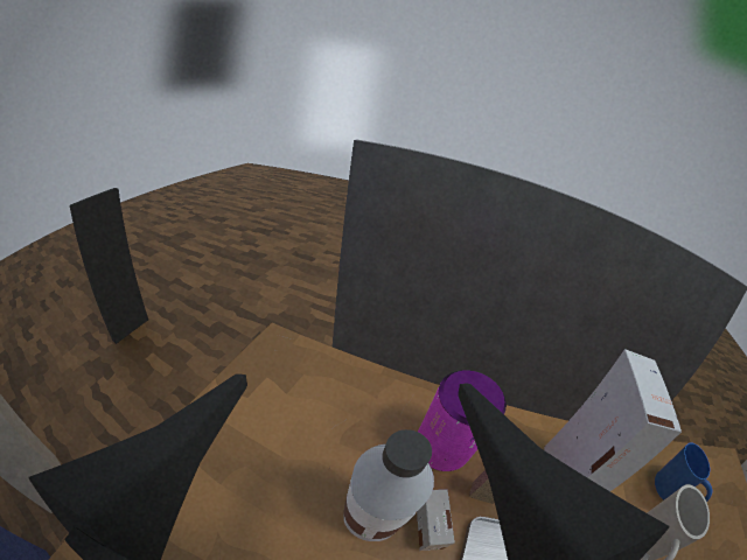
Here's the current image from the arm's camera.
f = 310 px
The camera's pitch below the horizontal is 31°.
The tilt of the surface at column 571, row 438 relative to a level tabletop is 90°.
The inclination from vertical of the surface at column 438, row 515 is 90°.
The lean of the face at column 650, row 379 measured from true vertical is 90°.
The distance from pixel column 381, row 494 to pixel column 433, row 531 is 4.4 inches.
